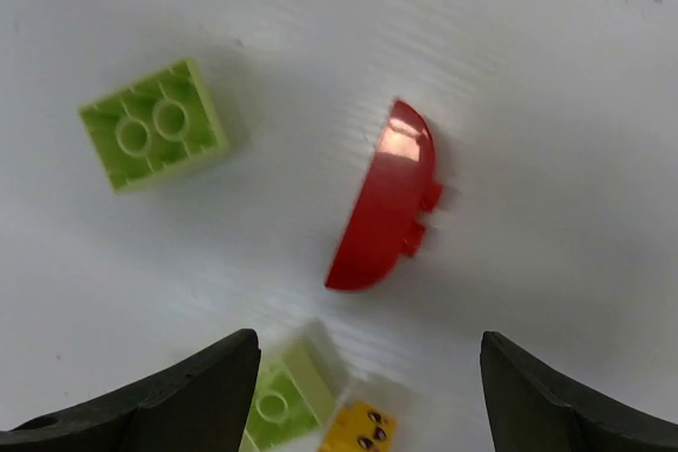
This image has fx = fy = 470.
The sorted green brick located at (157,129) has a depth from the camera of one hundred fifty-nine millimetres.
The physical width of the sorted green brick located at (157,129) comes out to thirty-two millimetres.
